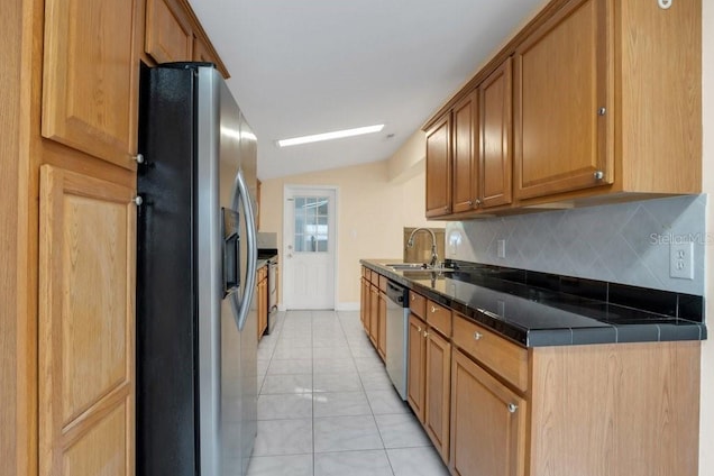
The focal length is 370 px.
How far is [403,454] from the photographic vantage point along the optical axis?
1.96 metres

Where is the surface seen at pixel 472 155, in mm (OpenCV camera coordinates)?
(674, -483, 2159)

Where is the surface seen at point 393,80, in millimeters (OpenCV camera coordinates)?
(256, -1103, 2582)

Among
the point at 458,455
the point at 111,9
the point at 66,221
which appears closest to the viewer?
the point at 66,221

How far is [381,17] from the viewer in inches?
69.8

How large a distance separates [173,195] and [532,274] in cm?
183

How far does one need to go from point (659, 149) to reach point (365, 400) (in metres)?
2.21

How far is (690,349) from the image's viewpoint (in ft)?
3.80

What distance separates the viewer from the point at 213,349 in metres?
1.25

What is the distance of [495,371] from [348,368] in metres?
2.14

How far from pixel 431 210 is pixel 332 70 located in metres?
1.22

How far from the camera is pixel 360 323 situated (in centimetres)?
491

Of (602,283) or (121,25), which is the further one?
(602,283)

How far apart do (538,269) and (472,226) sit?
89 centimetres

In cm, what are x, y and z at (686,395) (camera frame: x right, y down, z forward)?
(104, 50, 116)

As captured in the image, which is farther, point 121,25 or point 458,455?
point 458,455

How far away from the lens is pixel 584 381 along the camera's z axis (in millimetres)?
1104

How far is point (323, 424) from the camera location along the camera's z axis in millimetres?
2248

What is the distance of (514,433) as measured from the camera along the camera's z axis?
115 cm

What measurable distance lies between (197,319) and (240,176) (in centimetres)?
60

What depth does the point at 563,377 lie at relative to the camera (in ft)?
3.58

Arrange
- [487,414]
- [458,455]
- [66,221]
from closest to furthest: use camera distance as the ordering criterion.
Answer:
[66,221]
[487,414]
[458,455]
